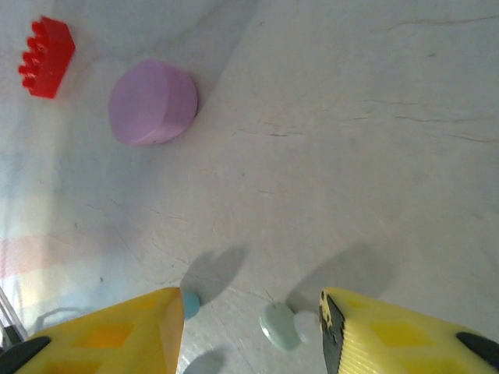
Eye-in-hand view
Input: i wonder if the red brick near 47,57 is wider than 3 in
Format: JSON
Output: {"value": false}
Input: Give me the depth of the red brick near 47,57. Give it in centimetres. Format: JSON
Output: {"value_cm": 25.3}
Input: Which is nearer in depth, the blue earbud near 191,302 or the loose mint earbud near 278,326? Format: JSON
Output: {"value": "loose mint earbud"}
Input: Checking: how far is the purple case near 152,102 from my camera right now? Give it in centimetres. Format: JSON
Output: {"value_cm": 15.7}
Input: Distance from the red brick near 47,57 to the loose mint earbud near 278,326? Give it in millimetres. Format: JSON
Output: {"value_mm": 275}
